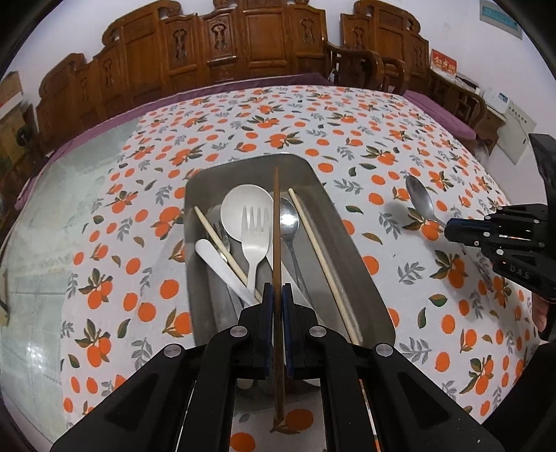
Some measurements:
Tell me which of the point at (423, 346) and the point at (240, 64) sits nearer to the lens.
The point at (423, 346).

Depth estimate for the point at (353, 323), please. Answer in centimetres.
16.3cm.

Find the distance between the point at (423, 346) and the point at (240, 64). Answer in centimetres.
129.8cm.

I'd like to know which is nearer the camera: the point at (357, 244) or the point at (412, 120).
The point at (357, 244).

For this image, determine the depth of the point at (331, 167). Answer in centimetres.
28.1cm.

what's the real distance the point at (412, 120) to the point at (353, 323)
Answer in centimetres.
53.2cm.

